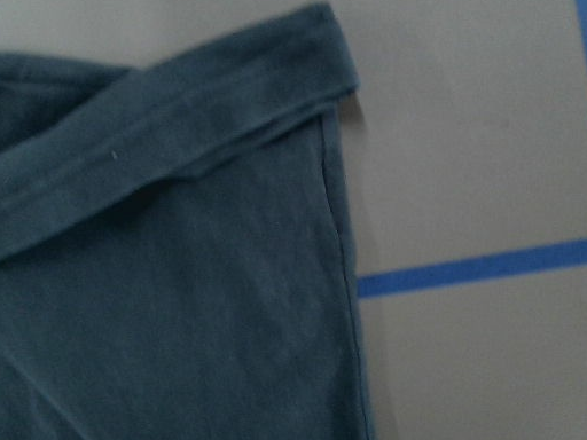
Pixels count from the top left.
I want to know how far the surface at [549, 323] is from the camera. Approximately 198 millimetres
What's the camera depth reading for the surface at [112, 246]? Approximately 233 millimetres
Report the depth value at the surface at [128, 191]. Approximately 222 millimetres
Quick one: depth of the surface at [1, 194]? Approximately 235 millimetres
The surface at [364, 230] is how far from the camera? Approximately 213 millimetres
